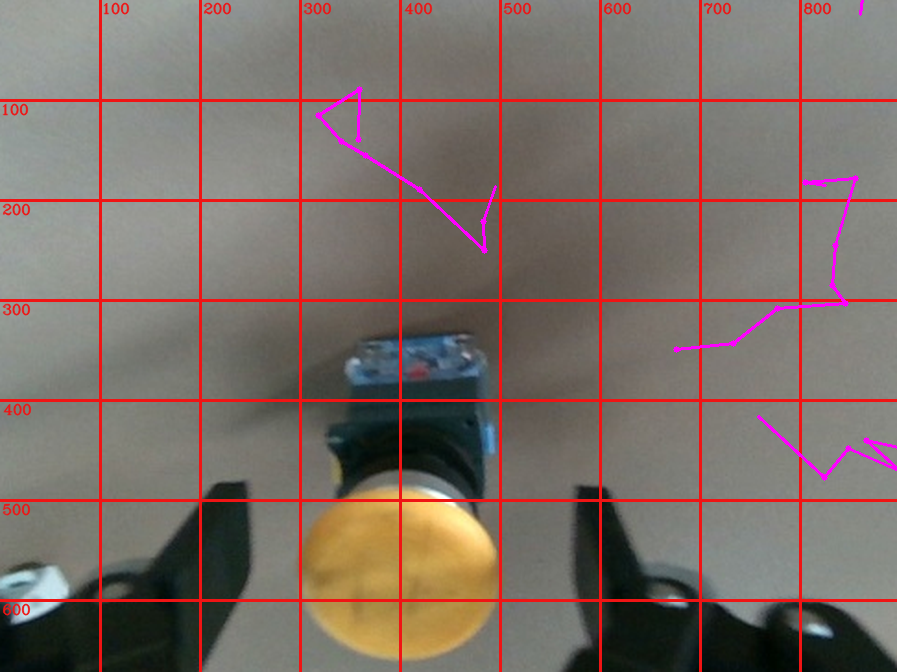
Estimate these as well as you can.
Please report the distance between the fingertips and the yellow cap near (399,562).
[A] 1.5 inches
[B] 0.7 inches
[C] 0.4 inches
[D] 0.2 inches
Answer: A
